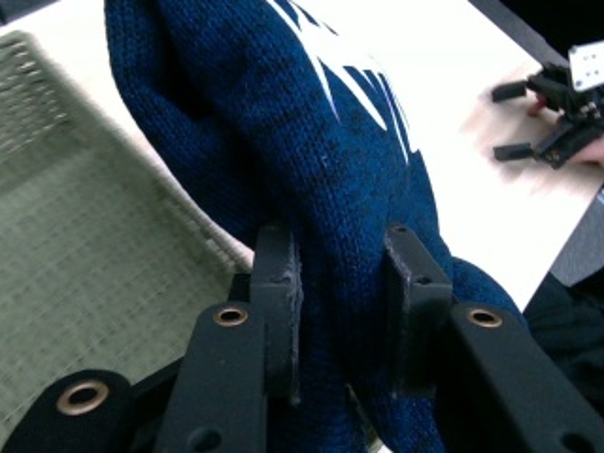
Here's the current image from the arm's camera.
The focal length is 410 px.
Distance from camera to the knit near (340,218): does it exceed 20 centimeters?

No.

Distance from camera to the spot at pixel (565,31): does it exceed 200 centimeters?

No.

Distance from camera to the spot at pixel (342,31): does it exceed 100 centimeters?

No.

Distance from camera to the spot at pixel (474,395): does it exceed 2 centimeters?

Yes.

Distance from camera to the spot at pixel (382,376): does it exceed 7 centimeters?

Yes.

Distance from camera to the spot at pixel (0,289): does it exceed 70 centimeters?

No.

